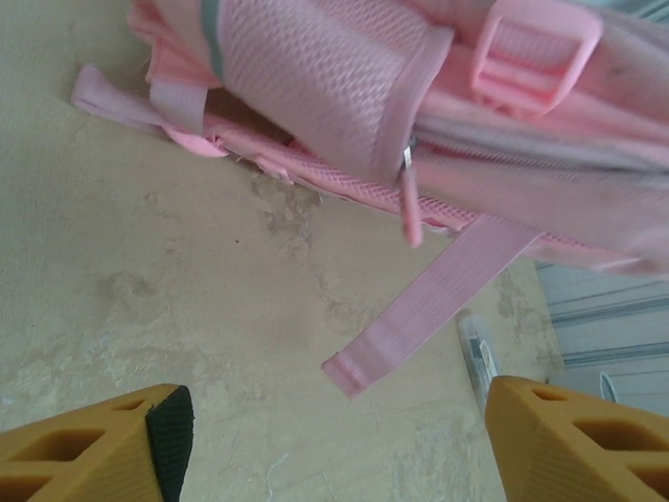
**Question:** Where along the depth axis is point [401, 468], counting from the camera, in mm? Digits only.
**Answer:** 332

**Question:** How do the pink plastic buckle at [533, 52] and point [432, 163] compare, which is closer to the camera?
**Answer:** pink plastic buckle at [533, 52]

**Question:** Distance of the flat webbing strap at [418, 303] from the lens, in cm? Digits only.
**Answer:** 18.2

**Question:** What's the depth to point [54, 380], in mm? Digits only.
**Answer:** 186

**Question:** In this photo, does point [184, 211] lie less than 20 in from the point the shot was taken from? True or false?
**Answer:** true

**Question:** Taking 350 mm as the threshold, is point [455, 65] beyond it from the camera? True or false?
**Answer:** false

